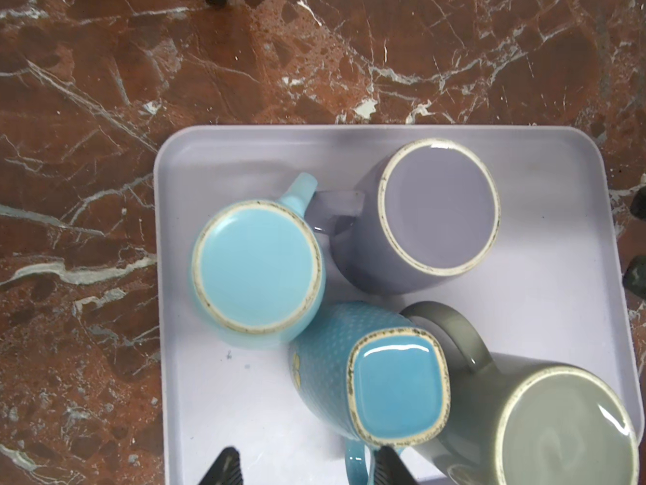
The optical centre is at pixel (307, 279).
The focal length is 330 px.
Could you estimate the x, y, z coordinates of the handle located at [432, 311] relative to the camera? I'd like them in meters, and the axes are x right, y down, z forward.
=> (0.075, 0.017, 0.194)
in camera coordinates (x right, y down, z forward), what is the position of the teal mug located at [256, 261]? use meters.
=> (-0.023, -0.008, 0.146)
